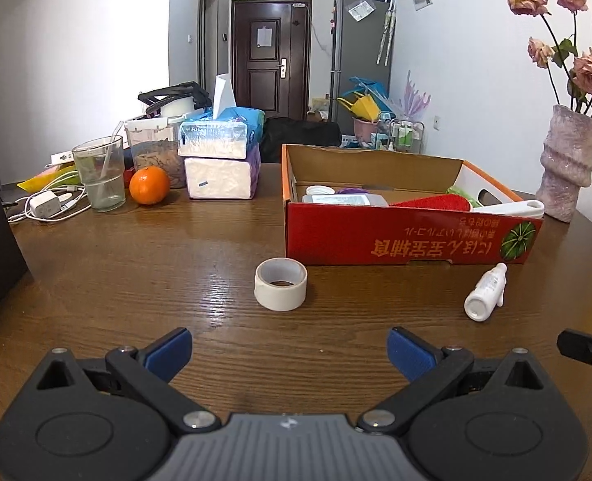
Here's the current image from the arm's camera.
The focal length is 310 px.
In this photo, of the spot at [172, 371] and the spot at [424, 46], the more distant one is the spot at [424, 46].
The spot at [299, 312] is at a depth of 26 cm.
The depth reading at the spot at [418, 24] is 176 cm.
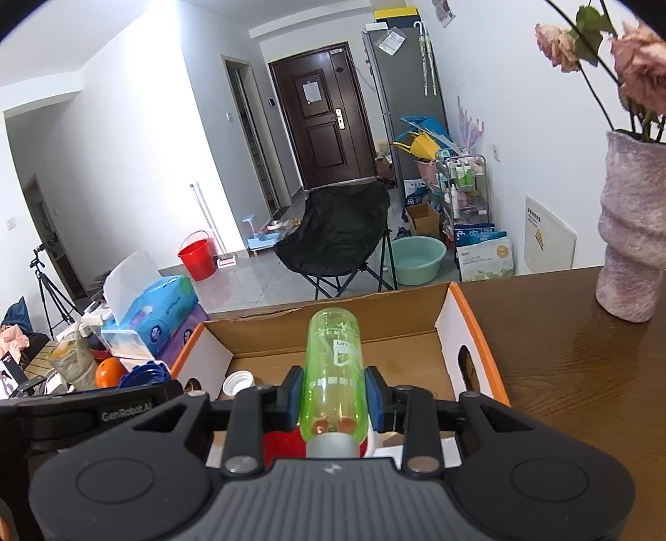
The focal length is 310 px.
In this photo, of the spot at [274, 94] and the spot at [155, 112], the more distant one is the spot at [274, 94].
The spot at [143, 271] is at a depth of 40 cm.
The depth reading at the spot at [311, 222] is 162 cm.
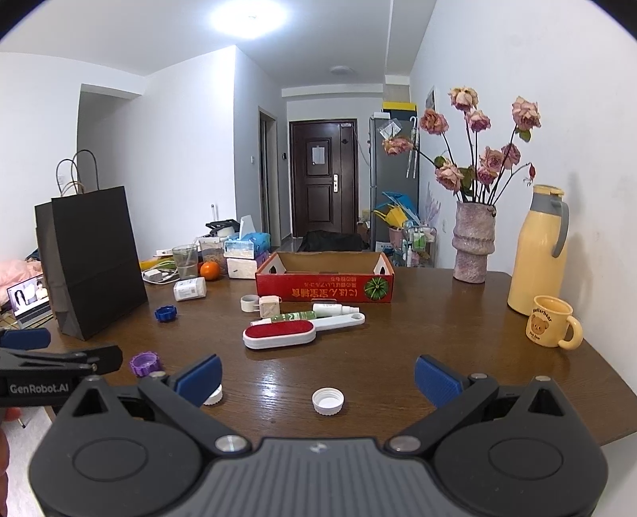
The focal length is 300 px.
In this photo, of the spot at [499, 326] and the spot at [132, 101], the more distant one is the spot at [132, 101].
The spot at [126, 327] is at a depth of 58 cm.
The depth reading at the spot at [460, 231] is 79 cm.
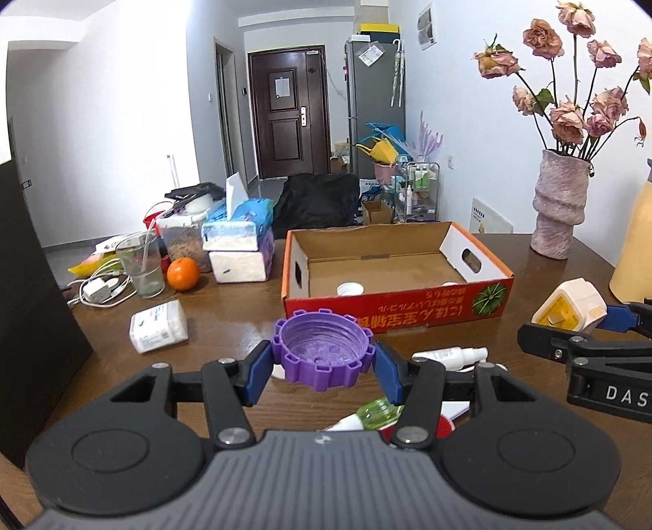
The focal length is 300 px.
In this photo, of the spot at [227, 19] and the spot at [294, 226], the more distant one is the spot at [227, 19].
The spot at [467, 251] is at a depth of 51 cm.
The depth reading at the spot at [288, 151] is 452 cm.
